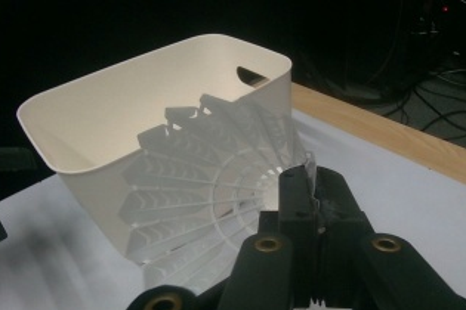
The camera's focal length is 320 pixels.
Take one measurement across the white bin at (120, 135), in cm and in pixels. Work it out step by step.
Physical span ≈ 25.8 cm
Edge pixels: (91, 216), (286, 57)
Span in the image = √((286 - 91)² + (216 - 57)²) = 252 px
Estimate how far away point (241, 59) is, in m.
0.430
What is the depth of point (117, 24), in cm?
98.4
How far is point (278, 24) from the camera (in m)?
1.552
